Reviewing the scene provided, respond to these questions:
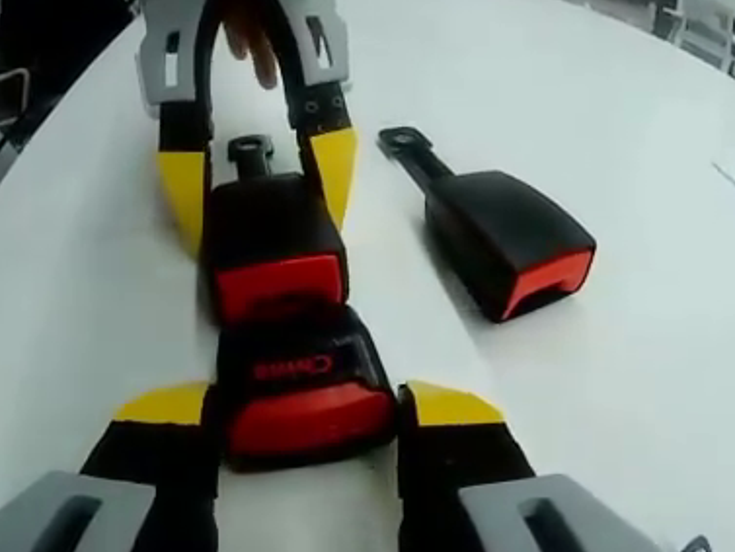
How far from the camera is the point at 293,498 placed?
11.5cm

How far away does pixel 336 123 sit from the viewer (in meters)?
0.18

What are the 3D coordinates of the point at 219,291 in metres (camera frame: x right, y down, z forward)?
(-0.051, 0.006, 0.137)

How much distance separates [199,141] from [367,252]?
92 millimetres

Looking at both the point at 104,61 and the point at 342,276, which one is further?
the point at 104,61

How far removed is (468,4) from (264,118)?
66.9 centimetres

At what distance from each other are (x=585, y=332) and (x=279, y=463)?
0.14m

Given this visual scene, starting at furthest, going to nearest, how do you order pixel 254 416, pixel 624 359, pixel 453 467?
pixel 624 359 > pixel 254 416 > pixel 453 467

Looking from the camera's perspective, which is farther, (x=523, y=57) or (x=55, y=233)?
(x=523, y=57)

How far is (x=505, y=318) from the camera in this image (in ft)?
0.53

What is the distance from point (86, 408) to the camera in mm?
123

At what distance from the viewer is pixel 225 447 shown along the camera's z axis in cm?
10.6

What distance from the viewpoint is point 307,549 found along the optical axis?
0.10 metres

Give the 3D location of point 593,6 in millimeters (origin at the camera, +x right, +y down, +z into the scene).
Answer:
(3055, -3113, 3794)

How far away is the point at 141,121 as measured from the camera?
0.29 metres

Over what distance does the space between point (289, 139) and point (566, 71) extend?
384 mm

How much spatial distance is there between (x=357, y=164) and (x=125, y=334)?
0.17 metres

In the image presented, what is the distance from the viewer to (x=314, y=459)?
116 mm

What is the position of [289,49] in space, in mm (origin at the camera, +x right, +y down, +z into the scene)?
(-33, -104, 167)

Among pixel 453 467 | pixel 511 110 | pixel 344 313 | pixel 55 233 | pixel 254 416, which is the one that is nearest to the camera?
pixel 453 467

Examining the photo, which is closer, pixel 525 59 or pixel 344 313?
pixel 344 313

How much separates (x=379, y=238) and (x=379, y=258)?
14mm

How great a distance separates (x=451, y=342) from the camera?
0.16 m
